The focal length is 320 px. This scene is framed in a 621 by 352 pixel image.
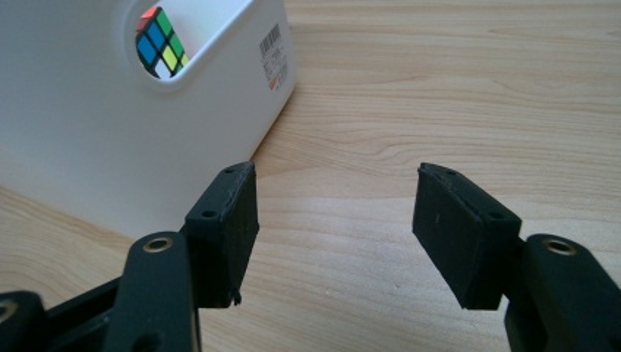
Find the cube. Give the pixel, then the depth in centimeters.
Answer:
(160, 41), 23.5 centimeters

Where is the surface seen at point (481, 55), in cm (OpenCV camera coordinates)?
(12.8, -9.0, 23.6)

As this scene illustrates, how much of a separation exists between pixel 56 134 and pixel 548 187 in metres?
0.218

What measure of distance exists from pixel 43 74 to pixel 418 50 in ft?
0.786

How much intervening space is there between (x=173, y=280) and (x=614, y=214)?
0.636 feet

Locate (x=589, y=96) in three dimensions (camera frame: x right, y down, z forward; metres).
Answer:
(0.173, -0.049, 0.196)

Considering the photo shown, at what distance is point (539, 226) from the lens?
154 mm

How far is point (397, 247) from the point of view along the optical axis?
0.160 metres

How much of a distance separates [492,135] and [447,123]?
27 millimetres

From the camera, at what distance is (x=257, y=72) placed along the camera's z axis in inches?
7.15

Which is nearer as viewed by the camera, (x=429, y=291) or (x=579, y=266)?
(x=579, y=266)

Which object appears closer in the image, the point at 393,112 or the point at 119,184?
the point at 119,184

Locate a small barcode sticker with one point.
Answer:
[271, 59]

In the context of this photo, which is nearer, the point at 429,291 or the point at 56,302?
the point at 429,291

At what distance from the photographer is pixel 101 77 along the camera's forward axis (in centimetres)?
10.3

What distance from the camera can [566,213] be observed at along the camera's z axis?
155 mm

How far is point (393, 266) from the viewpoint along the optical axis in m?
0.155

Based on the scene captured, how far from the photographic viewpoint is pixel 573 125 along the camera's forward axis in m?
0.185

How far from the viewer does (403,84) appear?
23.2 cm
